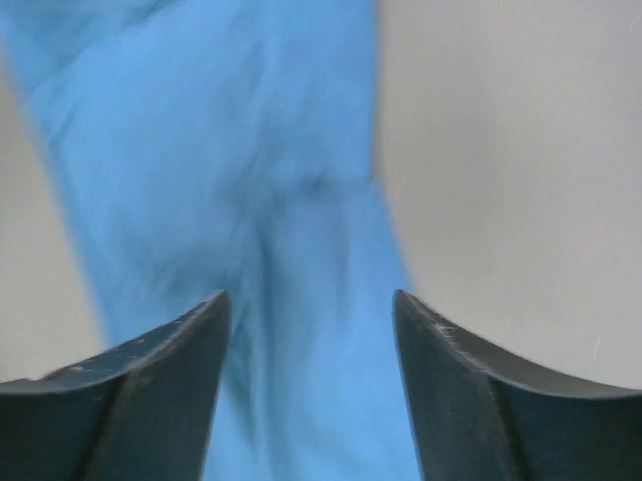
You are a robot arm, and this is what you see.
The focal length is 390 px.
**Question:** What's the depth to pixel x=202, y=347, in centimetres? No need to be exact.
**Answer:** Roughly 11 centimetres.

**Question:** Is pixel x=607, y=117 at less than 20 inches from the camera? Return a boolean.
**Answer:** True

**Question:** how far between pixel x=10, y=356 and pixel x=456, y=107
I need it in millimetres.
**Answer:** Roughly 388 millimetres.

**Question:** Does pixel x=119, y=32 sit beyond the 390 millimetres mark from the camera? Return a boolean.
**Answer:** False

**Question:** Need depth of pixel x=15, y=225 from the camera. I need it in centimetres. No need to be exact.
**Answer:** Roughly 31 centimetres.

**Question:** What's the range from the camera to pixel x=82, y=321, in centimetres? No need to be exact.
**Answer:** Roughly 30 centimetres.

